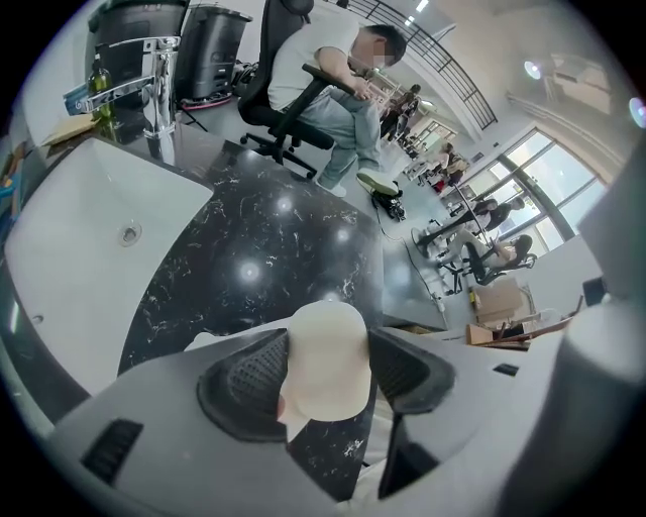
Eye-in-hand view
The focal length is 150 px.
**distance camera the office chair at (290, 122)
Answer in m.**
0.581 meters

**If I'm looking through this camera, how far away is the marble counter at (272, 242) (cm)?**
18.4 centimeters

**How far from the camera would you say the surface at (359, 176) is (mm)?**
802 millimeters

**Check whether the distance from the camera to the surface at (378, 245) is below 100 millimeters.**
No

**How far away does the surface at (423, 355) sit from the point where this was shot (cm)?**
5.1 centimeters

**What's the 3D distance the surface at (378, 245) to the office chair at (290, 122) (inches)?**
28.7 inches

